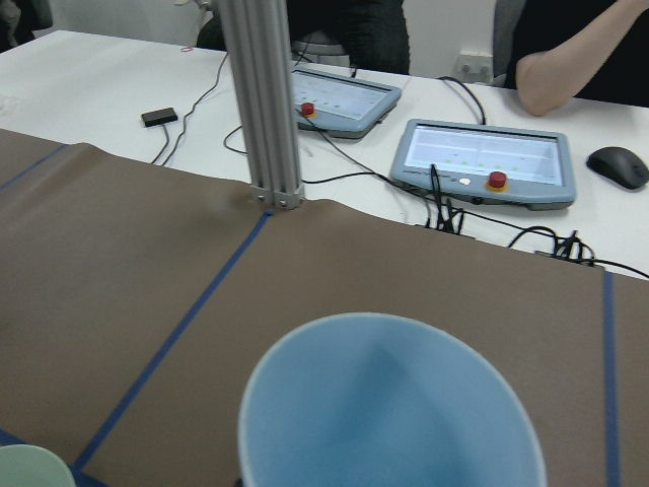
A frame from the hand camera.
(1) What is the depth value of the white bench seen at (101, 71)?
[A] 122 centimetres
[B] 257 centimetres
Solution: A
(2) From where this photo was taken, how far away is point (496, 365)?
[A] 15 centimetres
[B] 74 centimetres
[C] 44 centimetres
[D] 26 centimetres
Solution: C
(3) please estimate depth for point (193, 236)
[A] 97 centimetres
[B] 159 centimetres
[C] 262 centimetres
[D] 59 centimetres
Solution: D
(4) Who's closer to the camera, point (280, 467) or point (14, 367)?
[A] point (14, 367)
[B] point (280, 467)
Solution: B
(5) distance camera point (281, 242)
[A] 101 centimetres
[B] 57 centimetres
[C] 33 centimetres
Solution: B
